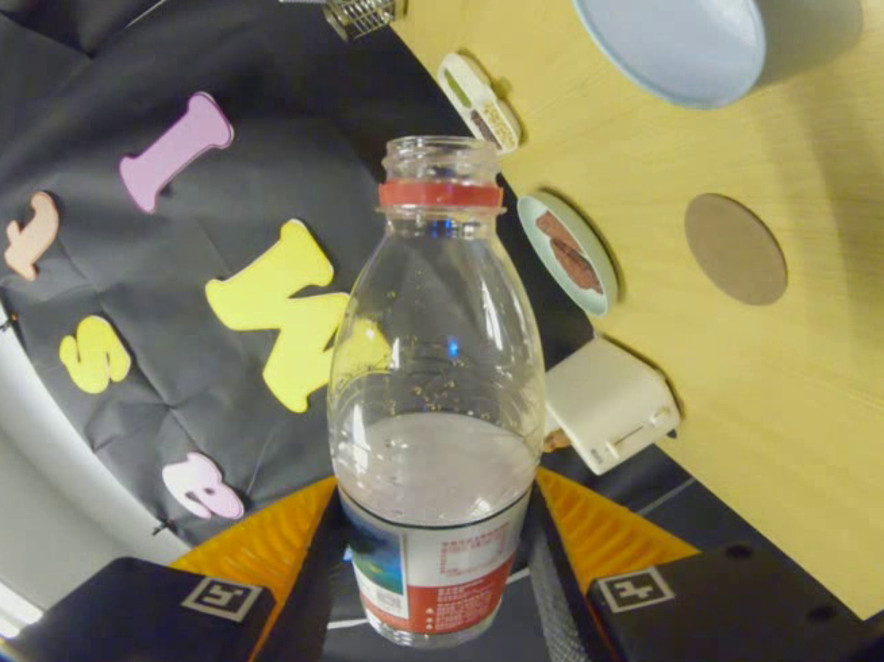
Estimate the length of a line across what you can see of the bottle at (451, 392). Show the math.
True size ≈ 5.3 cm
Edges: (327, 392), (544, 392)
Apparent size = 544 − 327 = 217 px
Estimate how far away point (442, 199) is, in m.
0.097
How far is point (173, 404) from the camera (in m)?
0.914
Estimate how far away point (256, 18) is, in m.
0.674
